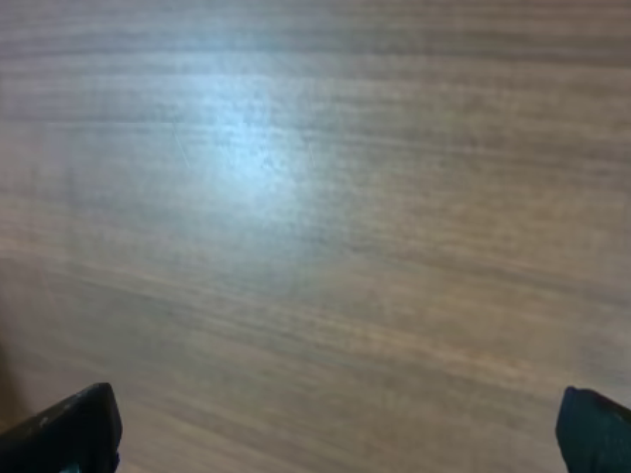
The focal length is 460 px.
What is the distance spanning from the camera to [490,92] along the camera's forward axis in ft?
0.685

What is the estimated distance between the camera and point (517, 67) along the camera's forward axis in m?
0.203

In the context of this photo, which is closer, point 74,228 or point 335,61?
point 335,61

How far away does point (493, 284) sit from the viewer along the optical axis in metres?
0.214

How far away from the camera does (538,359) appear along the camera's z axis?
8.18 inches

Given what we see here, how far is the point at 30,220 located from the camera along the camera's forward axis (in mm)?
347

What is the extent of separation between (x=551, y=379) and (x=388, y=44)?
0.592ft

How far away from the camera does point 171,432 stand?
1.005 ft

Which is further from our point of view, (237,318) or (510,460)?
(237,318)

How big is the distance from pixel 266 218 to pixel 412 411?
0.433 ft

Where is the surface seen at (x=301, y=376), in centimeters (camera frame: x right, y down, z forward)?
(-0.7, 8.0, 26.2)

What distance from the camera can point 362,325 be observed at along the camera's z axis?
24.4cm

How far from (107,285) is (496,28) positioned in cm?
28.2

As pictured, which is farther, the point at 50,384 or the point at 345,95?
the point at 50,384

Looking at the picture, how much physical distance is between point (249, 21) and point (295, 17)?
2.9cm

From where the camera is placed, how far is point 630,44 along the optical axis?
7.24 inches

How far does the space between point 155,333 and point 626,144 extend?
0.931 feet

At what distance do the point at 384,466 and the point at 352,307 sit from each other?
8.9cm

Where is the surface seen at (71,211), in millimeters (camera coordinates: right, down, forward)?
(-168, -18, 329)

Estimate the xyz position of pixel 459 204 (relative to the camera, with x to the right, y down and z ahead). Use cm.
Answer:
(7.0, -1.6, 21.8)

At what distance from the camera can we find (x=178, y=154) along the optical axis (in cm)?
28.7

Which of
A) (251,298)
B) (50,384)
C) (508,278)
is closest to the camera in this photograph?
(508,278)

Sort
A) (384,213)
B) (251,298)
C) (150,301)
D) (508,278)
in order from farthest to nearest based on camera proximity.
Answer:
(150,301)
(251,298)
(384,213)
(508,278)
